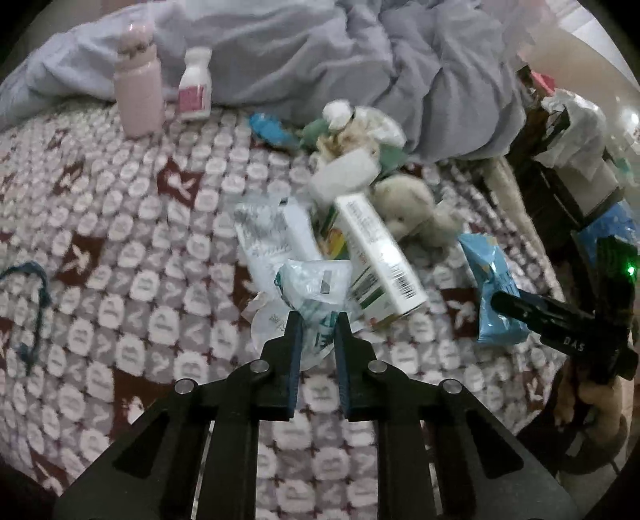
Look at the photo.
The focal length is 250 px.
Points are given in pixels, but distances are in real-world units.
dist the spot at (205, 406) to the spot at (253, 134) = 12.5 inches
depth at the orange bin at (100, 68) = not found
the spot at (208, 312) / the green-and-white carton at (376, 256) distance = 5.0 inches
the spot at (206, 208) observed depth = 8.5 inches
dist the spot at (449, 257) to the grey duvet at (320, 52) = 11.2 inches
